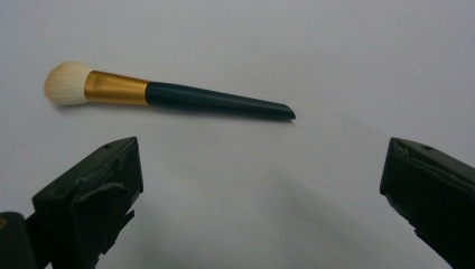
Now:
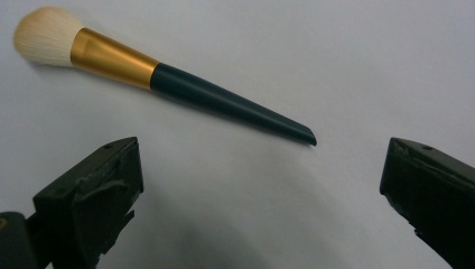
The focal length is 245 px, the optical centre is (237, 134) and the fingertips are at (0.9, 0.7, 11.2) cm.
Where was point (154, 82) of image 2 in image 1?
[148, 95]
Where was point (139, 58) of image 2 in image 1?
[135, 81]
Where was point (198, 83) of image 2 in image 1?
[183, 88]
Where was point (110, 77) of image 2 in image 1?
[115, 102]
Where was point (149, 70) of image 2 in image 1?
[143, 87]
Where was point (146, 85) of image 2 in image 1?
[142, 101]
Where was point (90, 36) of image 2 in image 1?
[97, 74]
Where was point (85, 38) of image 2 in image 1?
[94, 76]
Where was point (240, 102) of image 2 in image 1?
[221, 96]
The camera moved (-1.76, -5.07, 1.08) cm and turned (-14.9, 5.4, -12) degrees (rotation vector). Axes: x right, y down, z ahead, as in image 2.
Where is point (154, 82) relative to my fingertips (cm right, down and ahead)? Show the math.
Match in image 1: (148, 95)
Lens distortion: small
With the camera's turn undone = (148, 95) rotated by (14.9, -5.4, 12) degrees = (130, -1)
Shift in y = -1 − 82 = -83 px
Pixels from centre = -1 − 134 = -135 px
Depth = (focal length × move down − pixels from centre × move ahead) ÷ shift = (245 × (-5.07) − (-135) × 1.08) ÷ (-83) = (-1242.15 − (-145.8)) ÷ (-83) = -1096.35 ÷ (-83) = 13.2 cm
Right of the camera = (x − centre x) × depth ÷ focal length = (154 − 237) × 13.2 ÷ 245 = -4.5 cm
Down from the camera = (y − centre y) × depth ÷ focal length = (82 − 134) × 13.2 ÷ 245 = -2.8 cm
From the fingertips = (right, down, depth) − fingertips = (-4.5, -2.8, 13.2) − (0.9, 0.7, 11.2) = (-5.4, -3.5, 2.0) cm
Between the fingers? no
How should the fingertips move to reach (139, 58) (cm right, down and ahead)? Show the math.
Match in image 1: (135, 81)
Lens distortion: small
With the camera's turn undone = (135, 81) rotated by (14.9, -5.4, 12) degrees = (116, -23)
Shift in y = -23 − 58 = -81 px
Pixels from centre = -23 − 134 = -157 px
Depth = (focal length × move down − pixels from centre × move ahead) ÷ shift = (245 × (-5.07) − (-157) × 1.08) ÷ (-81) = (-1242.15 − (-169.56)) ÷ (-81) = -1072.59 ÷ (-81) = 13.2 cm
Right of the camera = (x − centre x) × depth ÷ focal length = (139 − 237) × 13.2 ÷ 245 = -5.3 cm
Down from the camera = (y − centre y) × depth ÷ focal length = (58 − 134) × 13.2 ÷ 245 = -4.1 cm
From the fingertips = (right, down, depth) − fingertips = (-5.3, -4.1, 13.2) − (0.9, 0.7, 11.2) = (-6.2, -4.8, 2.0) cm
Between the fingers? no
